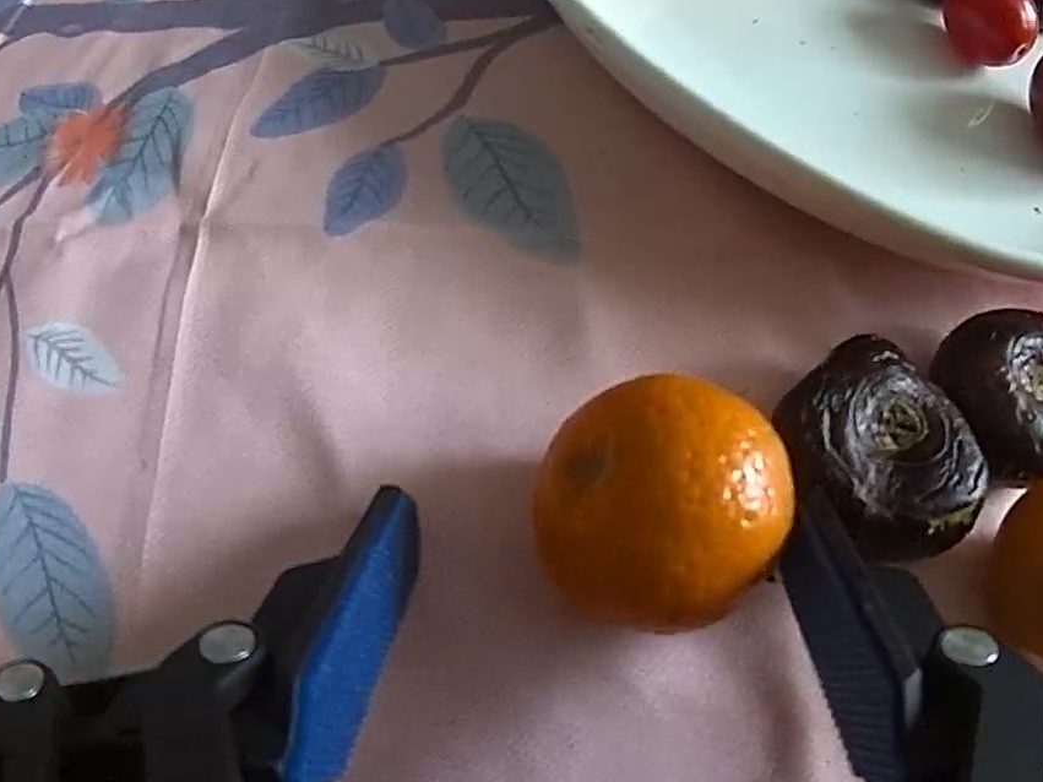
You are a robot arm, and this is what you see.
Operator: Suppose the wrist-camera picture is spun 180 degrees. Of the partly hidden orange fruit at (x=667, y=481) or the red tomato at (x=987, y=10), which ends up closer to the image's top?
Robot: the partly hidden orange fruit
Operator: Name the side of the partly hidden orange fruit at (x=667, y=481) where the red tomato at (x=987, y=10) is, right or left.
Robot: right
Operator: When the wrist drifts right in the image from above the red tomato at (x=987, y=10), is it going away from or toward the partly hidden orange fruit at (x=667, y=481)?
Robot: away from
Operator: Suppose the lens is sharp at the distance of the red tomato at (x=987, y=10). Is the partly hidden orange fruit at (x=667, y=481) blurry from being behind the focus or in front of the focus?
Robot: in front of the focus
